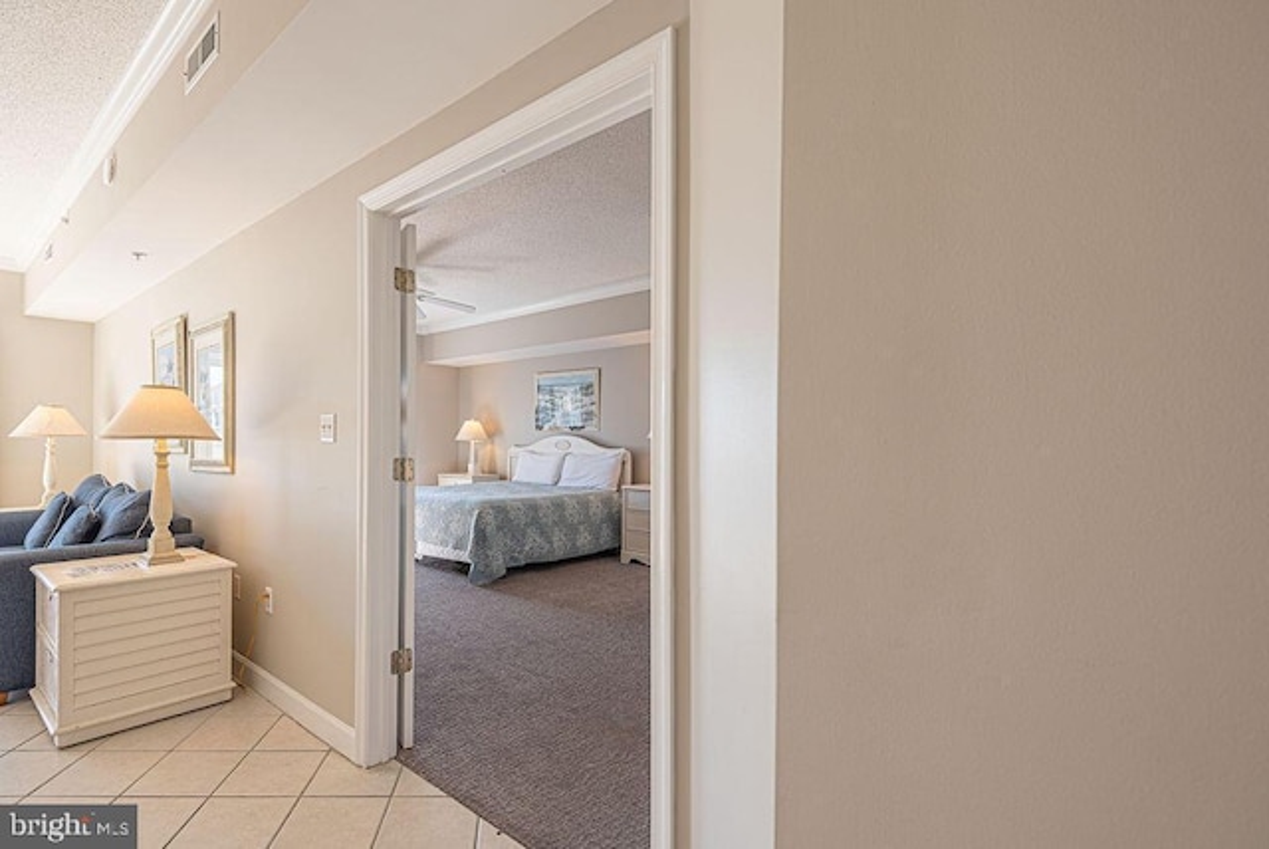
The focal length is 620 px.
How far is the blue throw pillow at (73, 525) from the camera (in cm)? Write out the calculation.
Endpoints: (87, 505), (49, 548)
Real span ≈ 30.1 cm
Span in the image = √((87 − 49)² + (548 − 505)²) = 57 px
Distance from the camera = focal length × real span ÷ span in the image = 620 × 30.1 ÷ 57 = 327.4 cm
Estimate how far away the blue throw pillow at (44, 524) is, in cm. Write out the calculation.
Endpoints: (66, 493), (28, 549)
Real span ≈ 40.2 cm
Span in the image = √((66 − 28)² + (549 − 493)²) = 68 px
Distance from the camera = focal length × real span ÷ span in the image = 620 × 40.2 ÷ 68 = 366.5 cm
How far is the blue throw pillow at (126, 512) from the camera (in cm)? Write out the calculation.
Endpoints: (96, 541), (150, 491)
Real span ≈ 38.1 cm
Span in the image = √((150 − 96)² + (541 − 491)²) = 74 px
Distance from the camera = focal length × real span ÷ span in the image = 620 × 38.1 ÷ 74 = 319.2 cm
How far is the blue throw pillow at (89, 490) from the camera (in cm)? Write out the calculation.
Endpoints: (101, 474), (76, 507)
Real span ≈ 27.5 cm
Span in the image = √((101 − 76)² + (507 − 474)²) = 41 px
Distance from the camera = focal length × real span ÷ span in the image = 620 × 27.5 ÷ 41 = 415.9 cm
